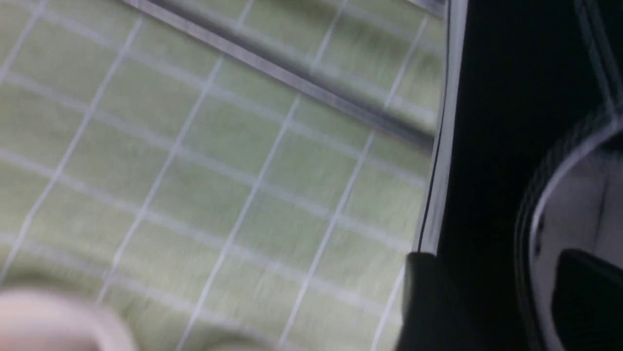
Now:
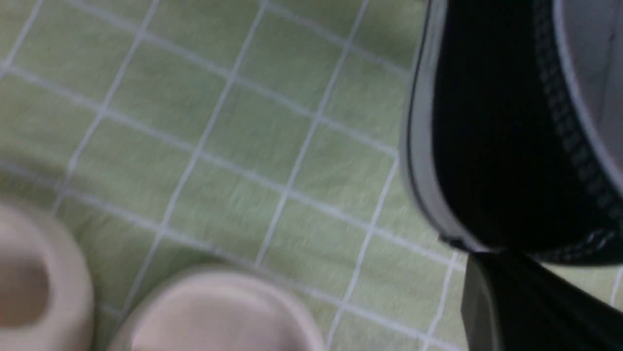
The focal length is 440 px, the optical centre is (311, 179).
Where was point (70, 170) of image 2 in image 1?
[116, 263]
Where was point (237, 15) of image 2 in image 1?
[267, 123]
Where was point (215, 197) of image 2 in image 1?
[241, 288]
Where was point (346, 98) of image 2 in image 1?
[362, 199]
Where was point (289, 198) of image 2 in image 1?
[309, 286]
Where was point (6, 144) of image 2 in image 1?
[62, 238]
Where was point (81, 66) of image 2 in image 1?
[129, 169]
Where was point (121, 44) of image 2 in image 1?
[164, 150]
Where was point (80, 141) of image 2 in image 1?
[126, 237]
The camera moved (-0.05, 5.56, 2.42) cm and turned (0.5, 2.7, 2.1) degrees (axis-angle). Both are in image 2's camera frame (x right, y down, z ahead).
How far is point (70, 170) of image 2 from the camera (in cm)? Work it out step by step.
In image 1: (116, 263)
Lens distortion: small
Without the rotation = (116, 263) rotated by (-0.5, -2.7, -2.1) degrees = (94, 277)
Disparity in y = 277 - 170 = 107 px
Pixels from centre = 277 - 179 = 98 px
Depth = (focal length * move down - pixels from centre * move ahead) / disparity = (440 * 5.56 - 98 * 2.42) / 107 = (2446.4 - 237.16) / 107 = 2209.24 / 107 = 20.6 cm
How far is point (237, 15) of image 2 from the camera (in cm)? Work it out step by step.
In image 1: (267, 123)
Lens distortion: small
Without the rotation = (267, 123) rotated by (-0.5, -2.7, -2.1) degrees = (244, 129)
Disparity in y = 129 - 15 = 114 px
Pixels from centre = 129 - 179 = -50 px
Depth = (focal length * move down - pixels from centre * move ahead) / disparity = (440 * 5.56 - (-50) * 2.42) / 114 = (2446.4 - (-121)) / 114 = 2567.4 / 114 = 22.5 cm
